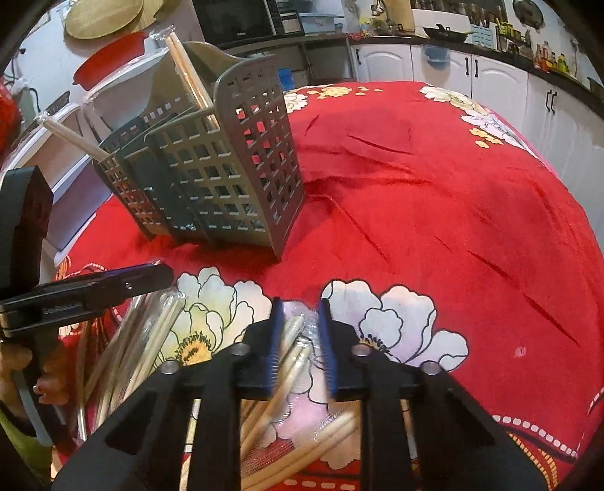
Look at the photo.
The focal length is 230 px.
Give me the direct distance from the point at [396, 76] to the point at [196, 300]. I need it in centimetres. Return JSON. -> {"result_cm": 171.4}
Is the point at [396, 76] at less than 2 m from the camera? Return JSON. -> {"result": true}
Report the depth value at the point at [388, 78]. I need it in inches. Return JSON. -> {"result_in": 46.8}
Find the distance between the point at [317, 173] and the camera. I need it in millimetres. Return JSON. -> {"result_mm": 197}
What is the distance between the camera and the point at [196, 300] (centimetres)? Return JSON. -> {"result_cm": 14.8}
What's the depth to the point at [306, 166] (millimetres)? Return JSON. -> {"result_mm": 211}
